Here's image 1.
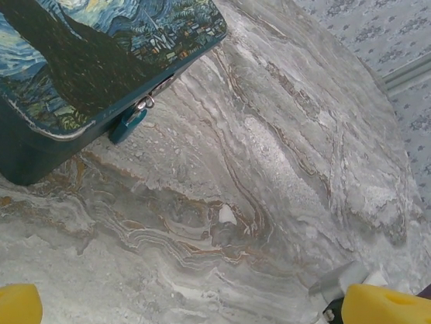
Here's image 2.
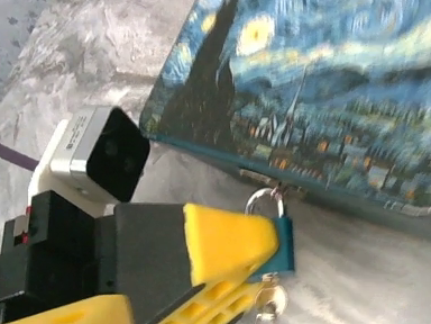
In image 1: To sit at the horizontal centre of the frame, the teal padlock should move right.
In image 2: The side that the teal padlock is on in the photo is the right.
